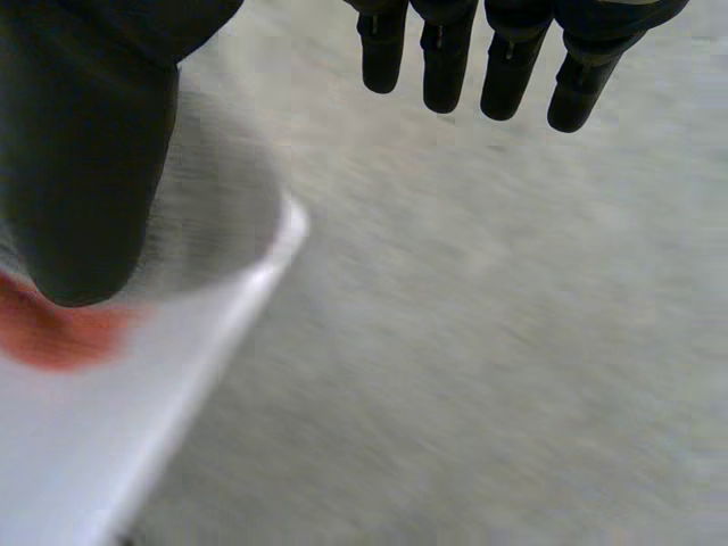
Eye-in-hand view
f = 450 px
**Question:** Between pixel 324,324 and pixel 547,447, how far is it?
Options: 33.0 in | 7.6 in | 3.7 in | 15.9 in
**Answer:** 15.9 in

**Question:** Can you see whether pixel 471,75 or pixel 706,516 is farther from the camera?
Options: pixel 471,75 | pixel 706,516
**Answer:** pixel 706,516

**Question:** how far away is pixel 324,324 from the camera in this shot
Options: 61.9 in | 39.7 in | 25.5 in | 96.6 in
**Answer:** 25.5 in

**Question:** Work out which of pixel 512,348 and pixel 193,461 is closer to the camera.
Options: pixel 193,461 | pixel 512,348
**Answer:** pixel 512,348

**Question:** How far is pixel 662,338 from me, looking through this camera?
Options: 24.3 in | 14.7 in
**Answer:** 24.3 in

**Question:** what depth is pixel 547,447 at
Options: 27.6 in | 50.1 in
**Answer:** 27.6 in

